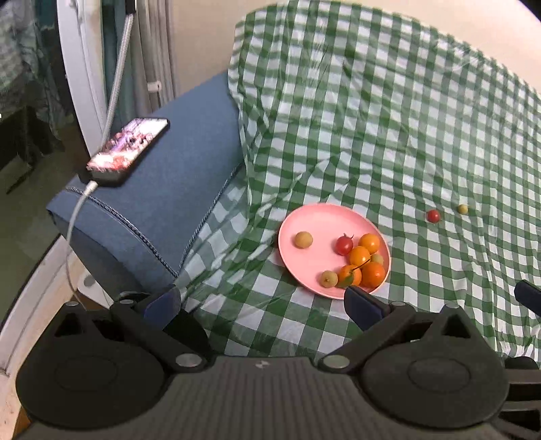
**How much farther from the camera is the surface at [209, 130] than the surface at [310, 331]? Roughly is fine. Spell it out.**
Eight centimetres

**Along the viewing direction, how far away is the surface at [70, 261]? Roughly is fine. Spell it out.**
Eighty-six centimetres

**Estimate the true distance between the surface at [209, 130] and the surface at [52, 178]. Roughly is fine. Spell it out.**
One hundred ten centimetres

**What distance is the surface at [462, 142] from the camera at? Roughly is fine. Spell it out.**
Fifty-four centimetres

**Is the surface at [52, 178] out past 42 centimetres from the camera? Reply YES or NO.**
YES

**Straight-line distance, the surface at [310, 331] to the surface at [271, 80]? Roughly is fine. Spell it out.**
Fifty-eight centimetres

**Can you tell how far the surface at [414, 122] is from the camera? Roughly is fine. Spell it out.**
Fifty-seven centimetres

